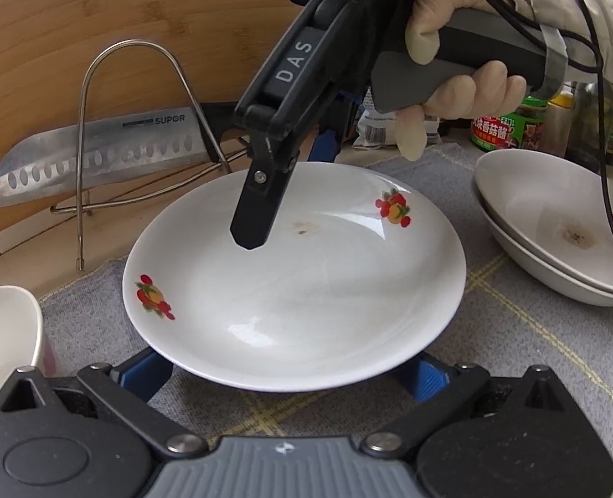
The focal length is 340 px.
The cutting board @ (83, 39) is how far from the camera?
174mm
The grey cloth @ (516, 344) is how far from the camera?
151mm
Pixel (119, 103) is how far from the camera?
200mm
